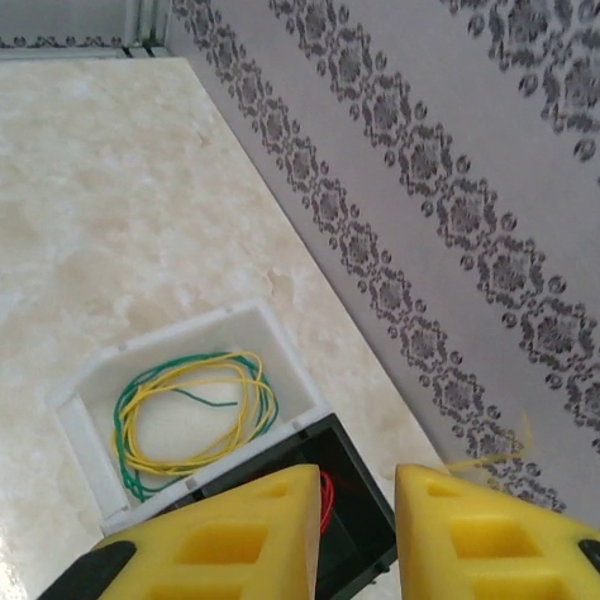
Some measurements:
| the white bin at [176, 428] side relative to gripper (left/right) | Left |
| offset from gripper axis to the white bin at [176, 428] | 15 cm to the left and 21 cm down |
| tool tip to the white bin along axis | 27 cm |
